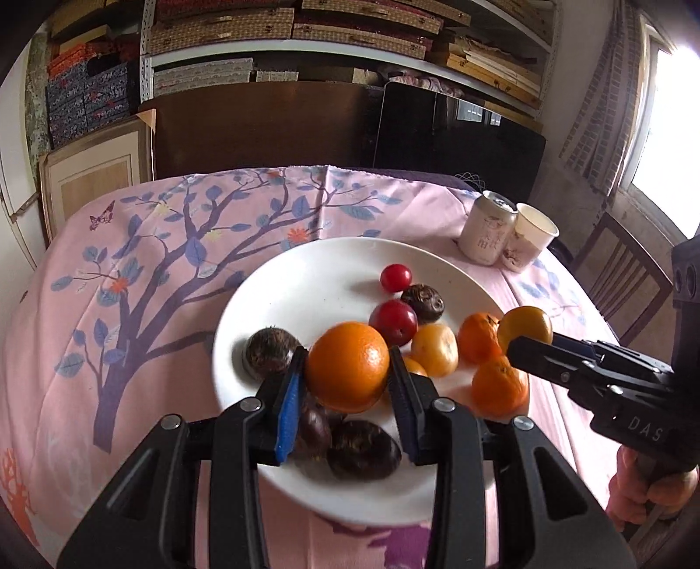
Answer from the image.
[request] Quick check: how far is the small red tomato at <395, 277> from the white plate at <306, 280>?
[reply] 8.3 centimeters
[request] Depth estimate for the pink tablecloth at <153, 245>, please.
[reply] 27.0 centimeters
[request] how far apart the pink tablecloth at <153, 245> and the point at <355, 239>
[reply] 24.9 centimeters
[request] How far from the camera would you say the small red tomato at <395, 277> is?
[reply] 25.3 centimeters
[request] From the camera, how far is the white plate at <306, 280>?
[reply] 24.9 centimeters
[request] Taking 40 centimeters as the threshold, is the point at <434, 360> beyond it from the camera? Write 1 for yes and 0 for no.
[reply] 0
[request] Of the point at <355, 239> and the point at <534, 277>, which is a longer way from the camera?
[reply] The point at <534, 277>
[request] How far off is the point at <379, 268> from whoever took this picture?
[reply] 28.0 centimeters
